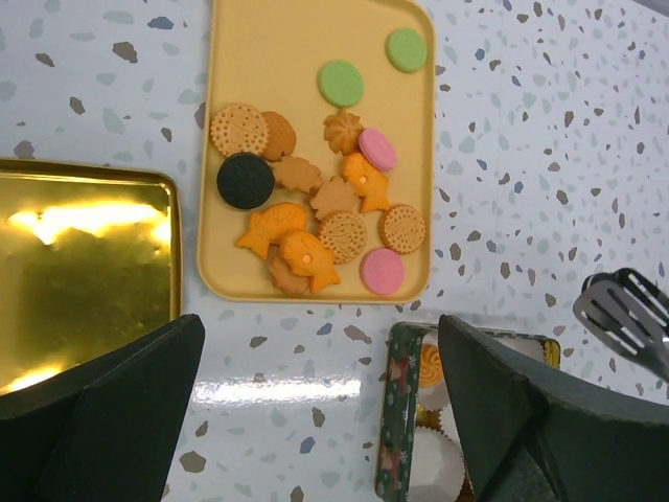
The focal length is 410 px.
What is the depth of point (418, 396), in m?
0.385
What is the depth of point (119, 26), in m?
0.321
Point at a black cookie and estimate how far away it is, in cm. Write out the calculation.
Pixel: (245, 180)
Opposite edges: (216, 180), (274, 180)
Span in pixels = 274 - 216 = 58 px
True span ≈ 4.6 cm
Distance = focal length × true span / span in pixels = 410 × 4.6 / 58 = 32.5 cm
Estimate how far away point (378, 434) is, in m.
0.389
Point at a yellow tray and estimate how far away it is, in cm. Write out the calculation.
Pixel: (273, 46)
Opposite edges: (204, 147), (433, 152)
Span in pixels = √((433 - 204)² + (152 - 147)²) = 229 px
True span ≈ 22.2 cm
Distance = focal length × true span / span in pixels = 410 × 22.2 / 229 = 39.7 cm
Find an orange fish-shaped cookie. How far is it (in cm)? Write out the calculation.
Pixel: (286, 217)
Opposite edges: (245, 247), (298, 205)
Span in pixels = √((298 - 245)² + (247 - 205)²) = 68 px
True span ≈ 5.7 cm
Distance = focal length × true span / span in pixels = 410 × 5.7 / 68 = 34.4 cm
